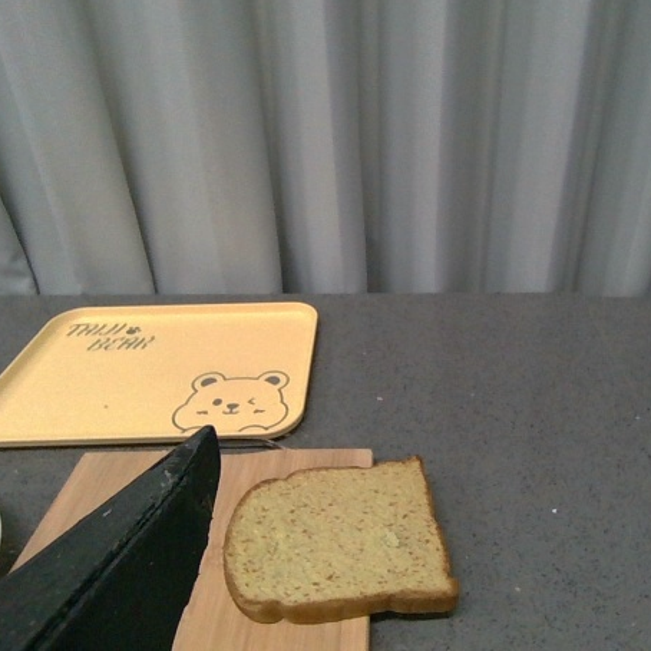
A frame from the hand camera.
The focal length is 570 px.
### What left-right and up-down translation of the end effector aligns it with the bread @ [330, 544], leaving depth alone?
Left by 2.1 inches; down by 10.0 inches.

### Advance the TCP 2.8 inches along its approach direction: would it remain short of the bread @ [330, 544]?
Yep.

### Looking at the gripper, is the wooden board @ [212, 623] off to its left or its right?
Left.

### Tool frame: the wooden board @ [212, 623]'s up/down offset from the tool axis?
Down by 10.7 inches.

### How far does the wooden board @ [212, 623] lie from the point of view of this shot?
Roughly 13.8 inches.

